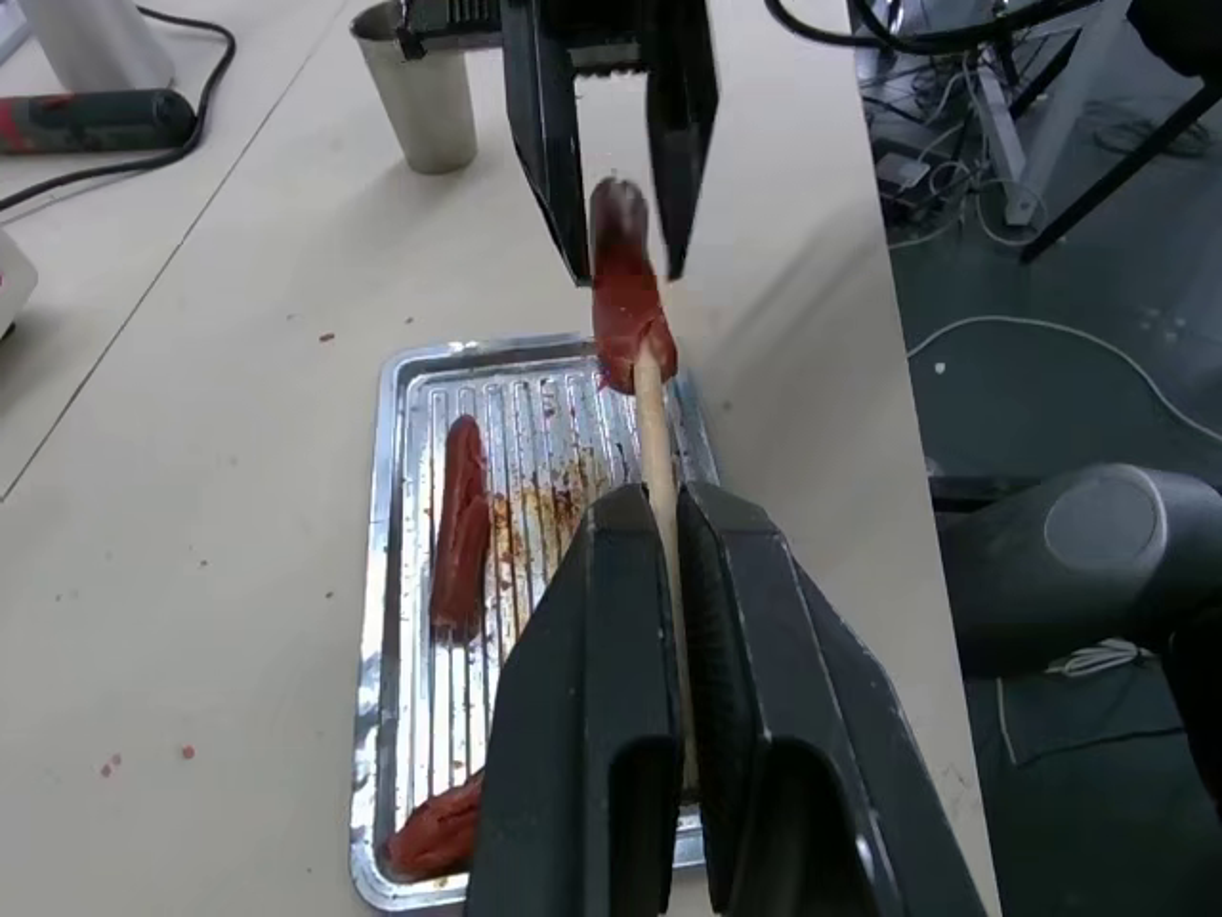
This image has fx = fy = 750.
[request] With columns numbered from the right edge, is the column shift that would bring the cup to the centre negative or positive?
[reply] negative
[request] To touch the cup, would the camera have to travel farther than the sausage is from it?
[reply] yes
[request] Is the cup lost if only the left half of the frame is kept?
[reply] no
